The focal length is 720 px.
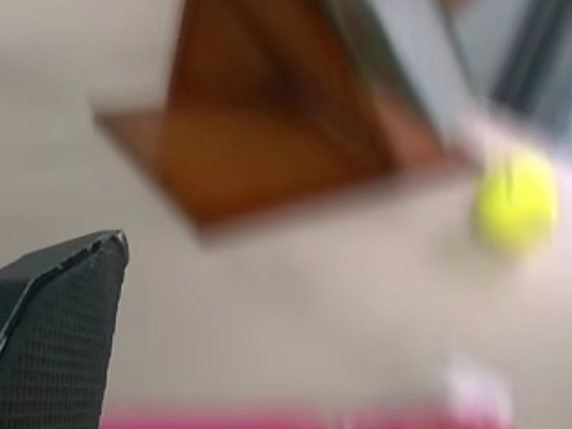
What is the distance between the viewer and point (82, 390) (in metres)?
0.086

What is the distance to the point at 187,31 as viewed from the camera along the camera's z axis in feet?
1.685

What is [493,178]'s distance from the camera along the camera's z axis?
0.522 meters

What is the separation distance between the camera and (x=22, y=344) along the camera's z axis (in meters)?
0.072

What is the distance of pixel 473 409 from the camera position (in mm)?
345

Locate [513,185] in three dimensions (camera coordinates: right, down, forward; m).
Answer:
(0.165, -0.021, 0.512)

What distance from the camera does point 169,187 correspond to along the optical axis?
46.7 cm

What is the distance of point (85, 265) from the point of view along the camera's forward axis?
90mm

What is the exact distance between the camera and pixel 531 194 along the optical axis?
1.687 feet

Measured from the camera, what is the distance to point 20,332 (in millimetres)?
72

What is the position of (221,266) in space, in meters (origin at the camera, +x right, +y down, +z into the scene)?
(-0.037, 0.030, 0.417)
